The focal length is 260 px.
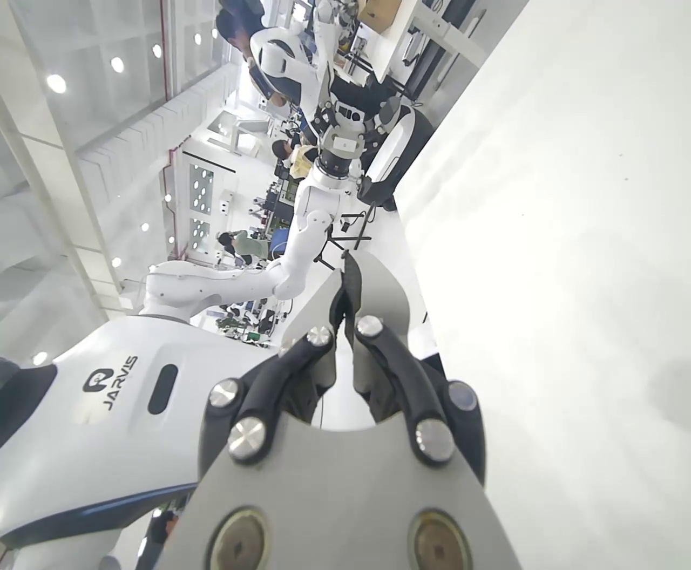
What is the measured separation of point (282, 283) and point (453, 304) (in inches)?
18.82

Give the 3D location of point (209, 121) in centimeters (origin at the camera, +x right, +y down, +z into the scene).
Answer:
(-320.6, -343.3, 551.9)

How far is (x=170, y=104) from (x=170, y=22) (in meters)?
1.276

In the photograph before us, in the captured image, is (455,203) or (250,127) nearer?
(455,203)

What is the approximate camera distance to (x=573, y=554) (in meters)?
0.190

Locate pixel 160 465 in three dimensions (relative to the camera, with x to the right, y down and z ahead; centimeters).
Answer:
(-26.2, 26.8, 33.0)

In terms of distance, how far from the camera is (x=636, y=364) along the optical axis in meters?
0.192

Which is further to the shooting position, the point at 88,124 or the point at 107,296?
the point at 107,296

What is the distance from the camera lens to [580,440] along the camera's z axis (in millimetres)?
208

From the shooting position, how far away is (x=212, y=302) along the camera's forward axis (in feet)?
1.971

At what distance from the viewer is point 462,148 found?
44.8 cm

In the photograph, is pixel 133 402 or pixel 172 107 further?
pixel 172 107

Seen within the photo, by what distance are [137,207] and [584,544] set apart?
6.476 meters

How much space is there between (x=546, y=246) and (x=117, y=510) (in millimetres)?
638

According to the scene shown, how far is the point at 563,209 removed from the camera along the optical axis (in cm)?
27.0

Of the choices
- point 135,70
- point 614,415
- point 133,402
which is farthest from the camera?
point 135,70

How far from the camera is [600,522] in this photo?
183mm

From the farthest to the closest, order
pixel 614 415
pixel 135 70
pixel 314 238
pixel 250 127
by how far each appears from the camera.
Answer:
pixel 250 127 → pixel 135 70 → pixel 314 238 → pixel 614 415

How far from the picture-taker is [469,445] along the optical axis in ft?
0.205

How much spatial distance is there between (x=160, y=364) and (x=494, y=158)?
60.9 cm

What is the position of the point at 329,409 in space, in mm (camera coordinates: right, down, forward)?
(-39, 265, 463)

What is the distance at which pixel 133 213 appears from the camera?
467.3 centimetres

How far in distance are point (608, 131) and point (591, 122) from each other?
0.025m
